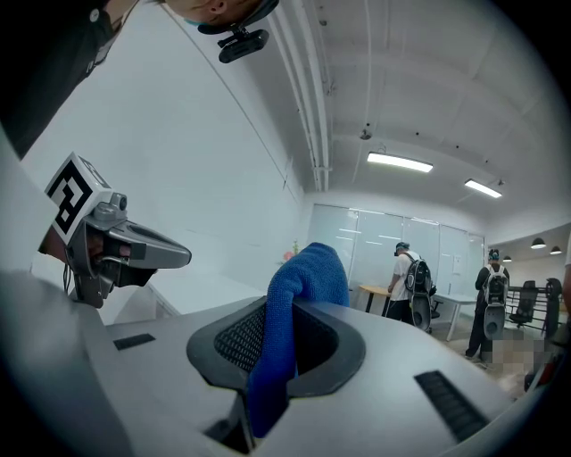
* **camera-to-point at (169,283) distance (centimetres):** 58
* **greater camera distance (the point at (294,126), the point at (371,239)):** point at (371,239)
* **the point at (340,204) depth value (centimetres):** 300
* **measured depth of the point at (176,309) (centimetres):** 41
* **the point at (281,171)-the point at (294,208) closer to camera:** point at (281,171)
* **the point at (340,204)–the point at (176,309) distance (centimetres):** 325
